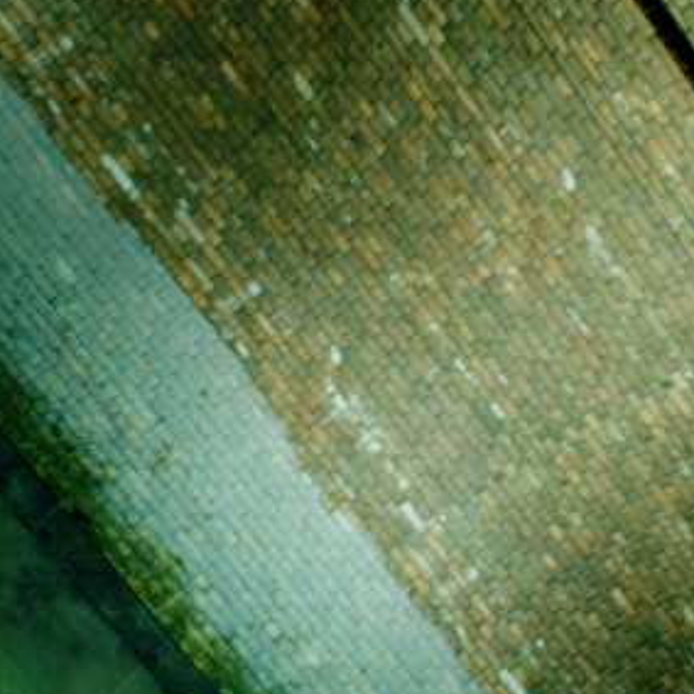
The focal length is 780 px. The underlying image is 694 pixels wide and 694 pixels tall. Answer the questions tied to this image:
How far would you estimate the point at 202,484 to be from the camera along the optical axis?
5922 mm

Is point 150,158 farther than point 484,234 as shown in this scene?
Yes

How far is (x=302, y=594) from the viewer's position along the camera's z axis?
5.94 m

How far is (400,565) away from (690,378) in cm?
257

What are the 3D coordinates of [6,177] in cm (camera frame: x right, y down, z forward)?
(-244, -119, 595)

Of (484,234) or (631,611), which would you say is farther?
(631,611)

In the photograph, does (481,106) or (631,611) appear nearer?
(481,106)

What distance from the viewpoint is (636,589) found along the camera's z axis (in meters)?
5.97

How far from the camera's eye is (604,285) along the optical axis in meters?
5.29

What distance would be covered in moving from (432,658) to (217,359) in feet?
9.49

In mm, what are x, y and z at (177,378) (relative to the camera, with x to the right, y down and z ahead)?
(-1252, 268, 5968)

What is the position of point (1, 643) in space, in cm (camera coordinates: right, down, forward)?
(-207, 181, 471)

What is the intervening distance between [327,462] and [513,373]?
1580mm

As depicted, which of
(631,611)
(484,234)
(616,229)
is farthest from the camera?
(631,611)

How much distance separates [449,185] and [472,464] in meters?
2.12

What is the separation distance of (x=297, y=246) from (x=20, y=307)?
6.75 ft

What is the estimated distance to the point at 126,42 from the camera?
6.06 metres

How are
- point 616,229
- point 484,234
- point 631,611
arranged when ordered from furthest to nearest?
point 631,611 → point 484,234 → point 616,229

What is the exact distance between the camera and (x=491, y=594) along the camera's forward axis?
19.9 ft

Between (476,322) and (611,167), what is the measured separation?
1.53 m

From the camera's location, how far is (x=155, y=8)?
19.8ft

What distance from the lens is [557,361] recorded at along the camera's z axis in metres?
5.71

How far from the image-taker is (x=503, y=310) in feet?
18.9
